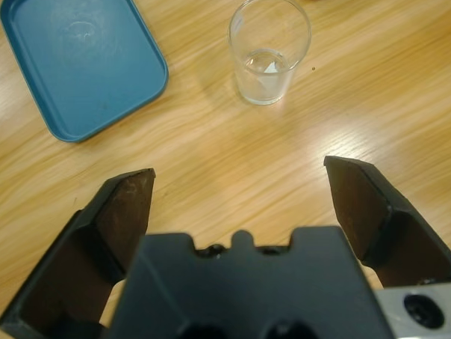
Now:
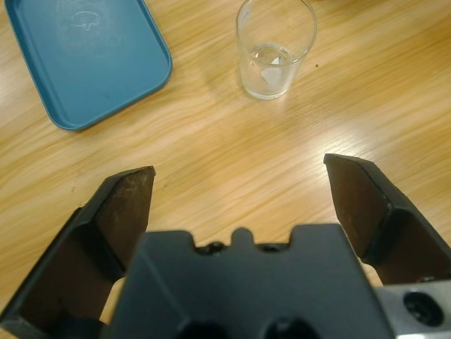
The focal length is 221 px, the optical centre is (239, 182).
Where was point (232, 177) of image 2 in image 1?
[232, 184]
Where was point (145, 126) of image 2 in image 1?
[143, 135]
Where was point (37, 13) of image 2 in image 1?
[32, 24]
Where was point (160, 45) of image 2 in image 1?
[156, 53]
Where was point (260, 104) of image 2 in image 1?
[257, 109]
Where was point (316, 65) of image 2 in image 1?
[313, 68]
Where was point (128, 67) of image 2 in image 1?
[125, 77]
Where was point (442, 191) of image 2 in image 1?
[444, 191]
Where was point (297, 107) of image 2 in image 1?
[295, 111]
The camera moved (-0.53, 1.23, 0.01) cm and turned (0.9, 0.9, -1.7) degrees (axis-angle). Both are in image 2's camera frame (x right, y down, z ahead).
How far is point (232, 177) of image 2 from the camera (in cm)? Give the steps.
Same point in image 1: (232, 184)
Lens distortion: small
With the camera's turn undone = (232, 184) rotated by (-0.9, -0.9, 1.7) degrees = (228, 187)
Parallax in y = 187 − 177 = 10 px
Pixels from centre = 187 − 182 = 5 px
Depth = (focal length × move down − pixels from centre × move ahead) ÷ parallax = (221 × 1.23 − 5 × 0.01) ÷ 10 = (271.83 − 0.05) ÷ 10 = 271.78 ÷ 10 = 27.2 cm
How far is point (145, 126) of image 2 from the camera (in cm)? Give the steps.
Same point in image 1: (143, 135)
Lens distortion: small
With the camera's turn undone = (143, 135) rotated by (-0.9, -0.9, 1.7) degrees = (141, 135)
Parallax in y = 135 − 126 = 9 px, too small to triangulate
Depth by eye ≈ 28.1 cm
